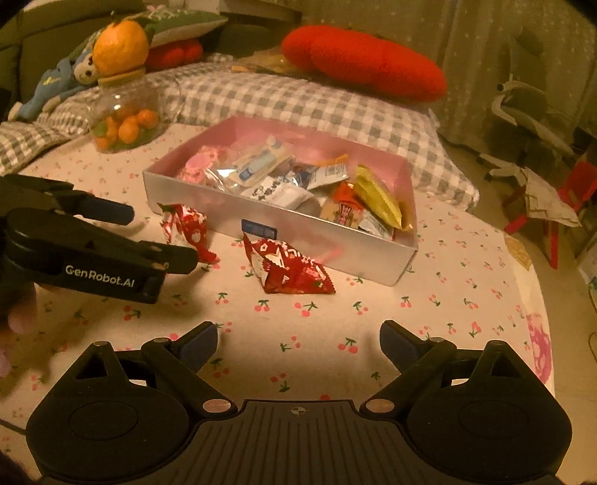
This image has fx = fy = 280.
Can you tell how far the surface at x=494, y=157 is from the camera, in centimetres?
148.3 centimetres
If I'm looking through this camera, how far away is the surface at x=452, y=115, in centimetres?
156.8 centimetres
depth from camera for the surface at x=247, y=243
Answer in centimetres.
21.0 centimetres
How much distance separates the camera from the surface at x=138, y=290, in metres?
0.119 metres
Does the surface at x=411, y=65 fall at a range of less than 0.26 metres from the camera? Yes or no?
no
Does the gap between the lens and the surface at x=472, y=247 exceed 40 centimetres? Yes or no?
no
